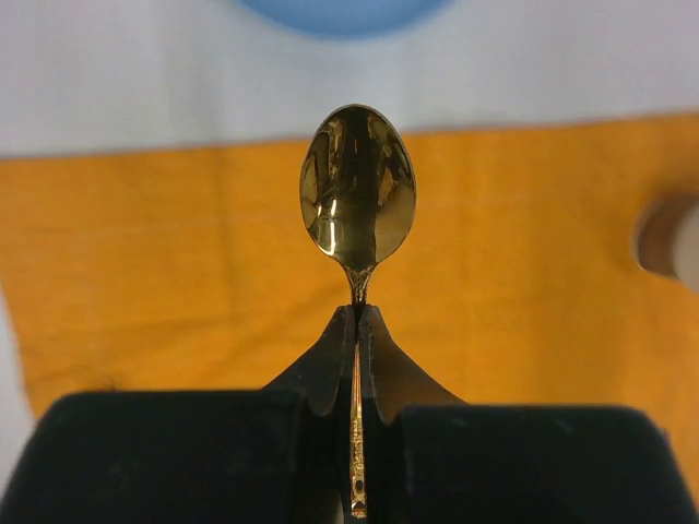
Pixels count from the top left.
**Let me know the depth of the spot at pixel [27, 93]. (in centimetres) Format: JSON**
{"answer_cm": 22.4}

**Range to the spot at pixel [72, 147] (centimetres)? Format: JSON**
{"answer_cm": 23.4}

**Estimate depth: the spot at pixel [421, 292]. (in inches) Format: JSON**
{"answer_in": 11.8}

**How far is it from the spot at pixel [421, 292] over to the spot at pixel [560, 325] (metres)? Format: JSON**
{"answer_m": 0.125}

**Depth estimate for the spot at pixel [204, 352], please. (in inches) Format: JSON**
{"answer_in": 10.9}

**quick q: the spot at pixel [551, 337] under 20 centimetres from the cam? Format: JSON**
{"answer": false}

